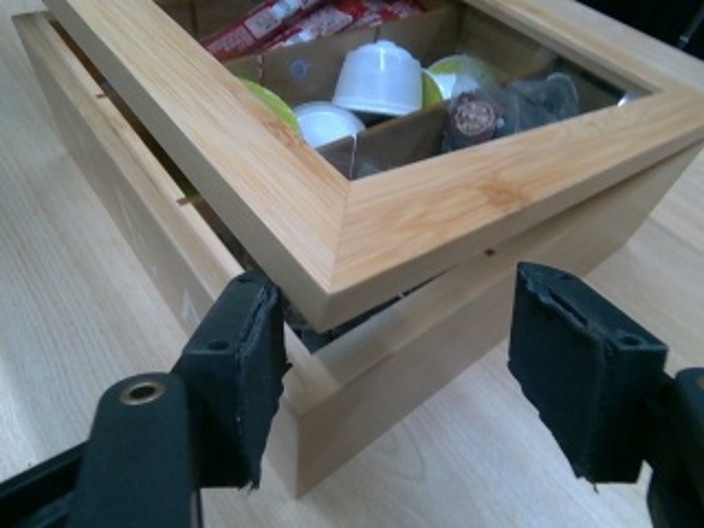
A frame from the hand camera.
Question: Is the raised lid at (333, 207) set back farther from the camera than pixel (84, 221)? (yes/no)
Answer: No.

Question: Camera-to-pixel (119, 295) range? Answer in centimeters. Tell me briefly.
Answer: From the lens, pixel (119, 295) is about 21.3 cm away.

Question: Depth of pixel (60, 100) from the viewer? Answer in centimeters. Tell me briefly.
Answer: The camera is separated from pixel (60, 100) by 20.4 cm.

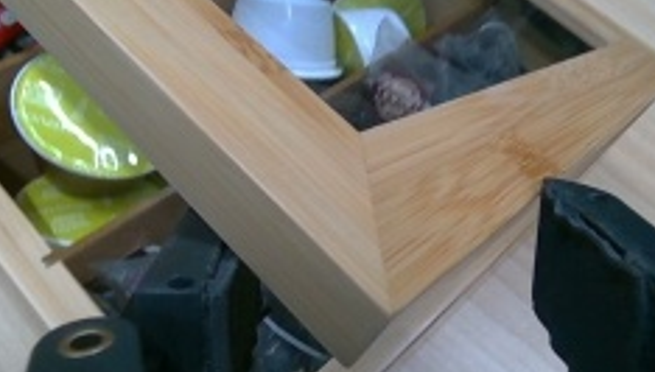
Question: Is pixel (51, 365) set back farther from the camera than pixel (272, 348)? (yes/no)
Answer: No.

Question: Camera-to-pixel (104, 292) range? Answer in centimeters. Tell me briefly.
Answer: From the lens, pixel (104, 292) is about 16.9 cm away.

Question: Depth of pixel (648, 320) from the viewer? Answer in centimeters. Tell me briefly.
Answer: The camera is separated from pixel (648, 320) by 7.0 cm.

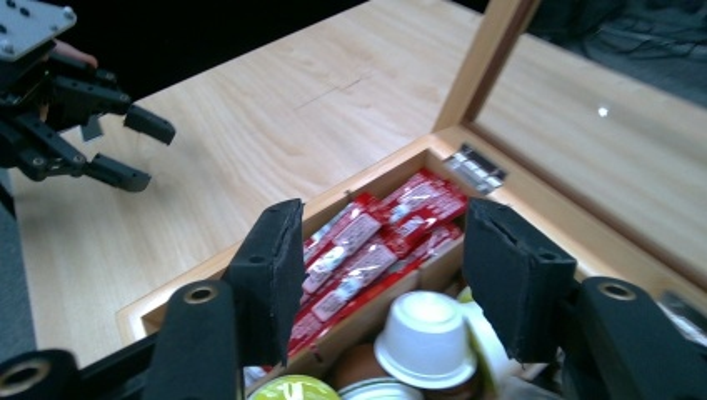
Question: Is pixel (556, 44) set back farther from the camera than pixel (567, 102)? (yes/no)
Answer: Yes.

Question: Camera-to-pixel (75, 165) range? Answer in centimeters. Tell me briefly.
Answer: From the lens, pixel (75, 165) is about 25.7 cm away.

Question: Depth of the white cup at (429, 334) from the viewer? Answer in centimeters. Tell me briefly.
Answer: The camera is separated from the white cup at (429, 334) by 17.6 cm.

